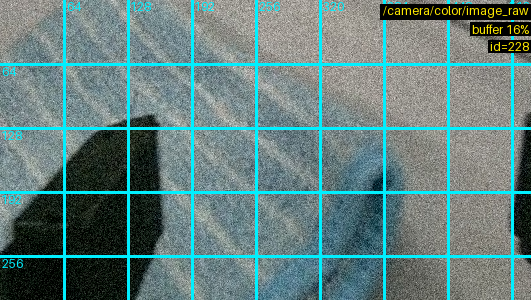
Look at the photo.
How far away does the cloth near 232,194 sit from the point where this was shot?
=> 0.152 m
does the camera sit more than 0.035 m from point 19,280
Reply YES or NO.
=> YES
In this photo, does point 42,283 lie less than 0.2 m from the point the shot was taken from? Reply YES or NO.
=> YES
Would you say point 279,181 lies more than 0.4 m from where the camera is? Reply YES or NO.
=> NO
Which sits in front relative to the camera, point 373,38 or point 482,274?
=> Point 482,274
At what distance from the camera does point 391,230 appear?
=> 0.139 m
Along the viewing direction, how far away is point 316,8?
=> 0.214 m
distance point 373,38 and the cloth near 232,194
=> 0.085 m
